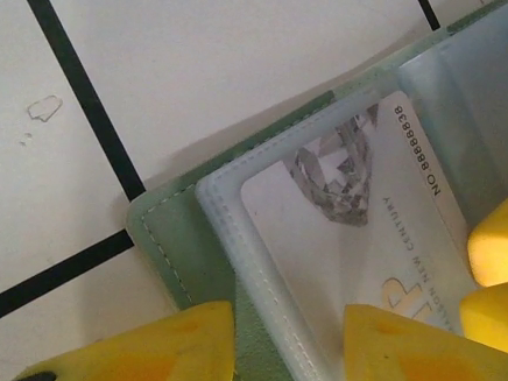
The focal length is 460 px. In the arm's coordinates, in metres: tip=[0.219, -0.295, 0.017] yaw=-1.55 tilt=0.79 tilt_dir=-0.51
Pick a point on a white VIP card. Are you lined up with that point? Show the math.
White VIP card: pixel (358, 219)
Where the gripper would land if lowered vertically: (286, 326)
Offset right in the image ≈ 0.017 m
Offset up in the image ≈ 0.023 m
Image right, in the arm's axes = (cos(yaw), sin(yaw)) = (cos(-1.55), sin(-1.55)) = (0.021, -1.000)
Image up, in the arm's axes = (-sin(yaw), cos(yaw)) = (1.000, 0.021)
Move = offset right · image right + offset up · image up = 0.017 · (0.021, -1.000) + 0.023 · (1.000, 0.021) = (0.023, -0.017) m
New position = tip + move = (0.219, -0.295) + (0.023, -0.017) = (0.242, -0.312) m
Length of the move = √(0.023² + (-0.017)²) = 0.029 m
Lined up (within 0.02 m)? 0.029 ≥ 0.02, so no
